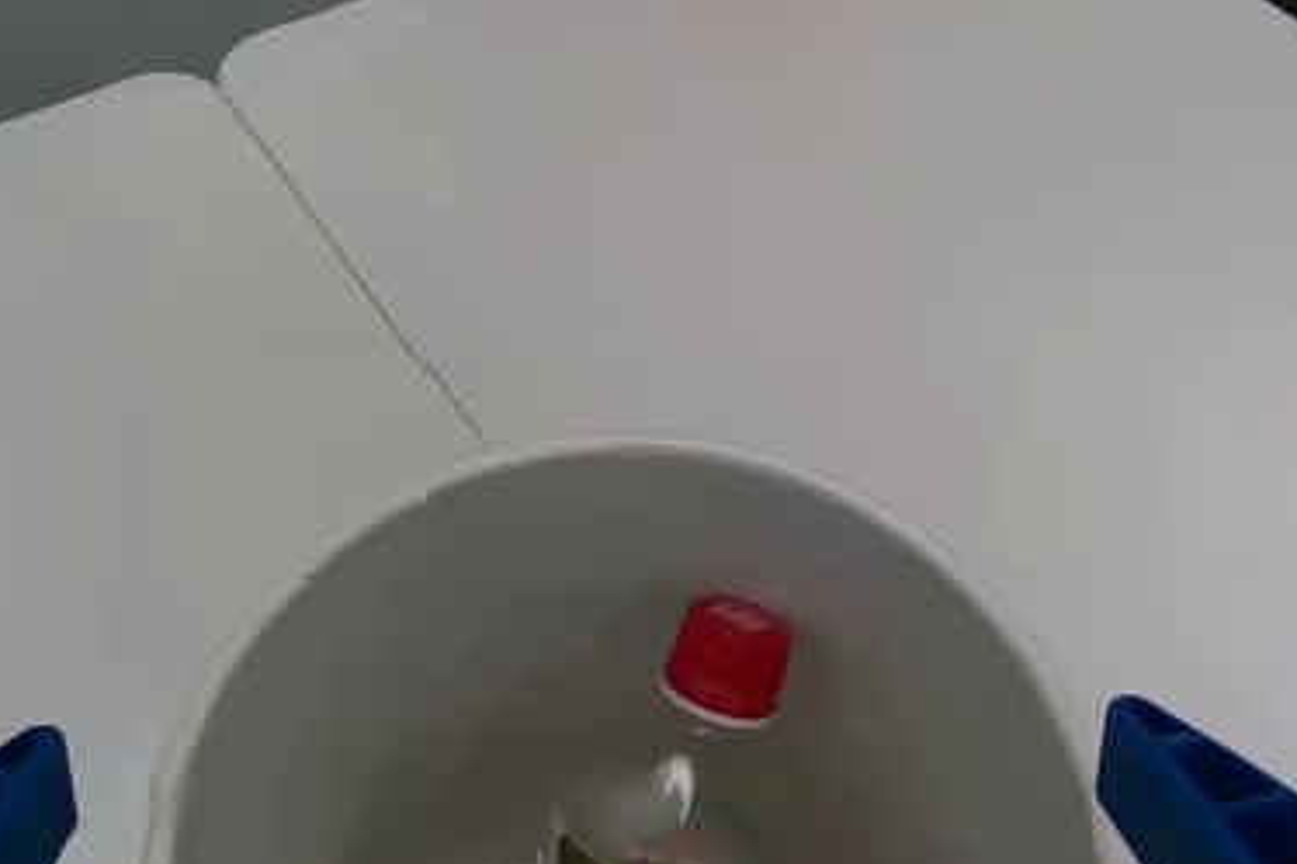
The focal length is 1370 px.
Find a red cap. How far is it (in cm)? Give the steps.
Pixel: (733, 661)
Edges: (709, 717), (751, 606)
Size in pixels = √((751 − 709)² + (717 − 606)²) = 119 px
True size ≈ 3.2 cm
Depth = focal length × true size / size in pixels = 1370 × 3.2 / 119 = 36.8 cm
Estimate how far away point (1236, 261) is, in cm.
71.9
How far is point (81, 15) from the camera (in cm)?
176.3
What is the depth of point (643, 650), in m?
0.408
